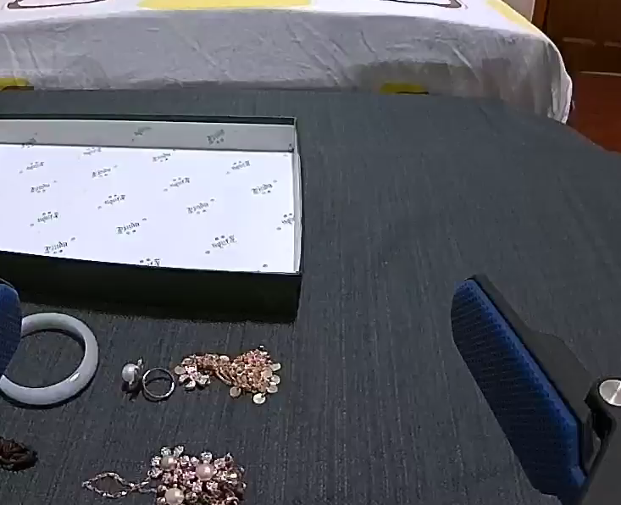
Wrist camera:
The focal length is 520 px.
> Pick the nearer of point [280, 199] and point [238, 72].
point [280, 199]
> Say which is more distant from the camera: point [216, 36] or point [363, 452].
point [216, 36]
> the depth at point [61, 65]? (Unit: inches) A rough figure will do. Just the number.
26
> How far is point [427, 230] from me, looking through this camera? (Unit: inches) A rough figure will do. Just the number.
17
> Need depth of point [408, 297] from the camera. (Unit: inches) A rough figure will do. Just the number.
14
